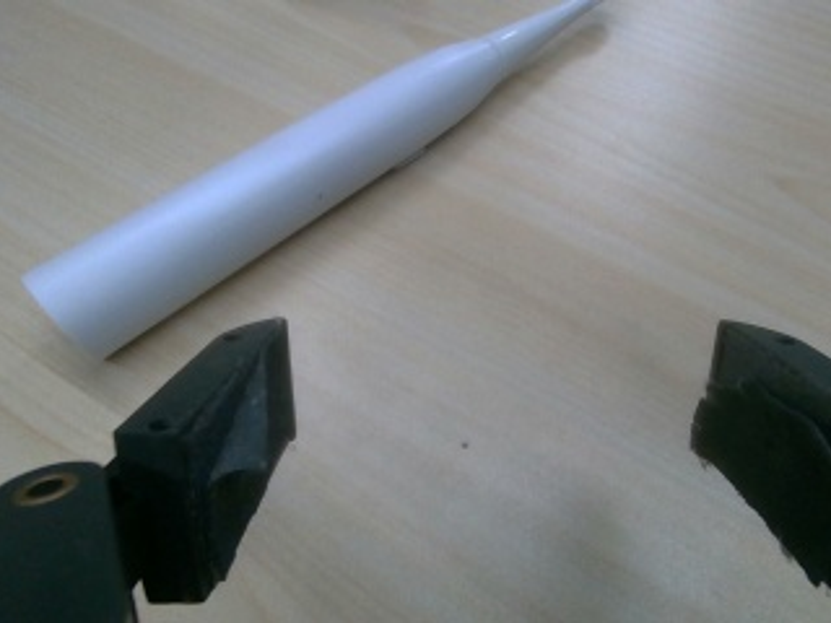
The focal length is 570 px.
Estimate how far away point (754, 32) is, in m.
0.239
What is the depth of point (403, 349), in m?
0.150
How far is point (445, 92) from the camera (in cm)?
17.6
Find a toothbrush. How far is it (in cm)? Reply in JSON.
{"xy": [273, 195], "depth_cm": 15.2}
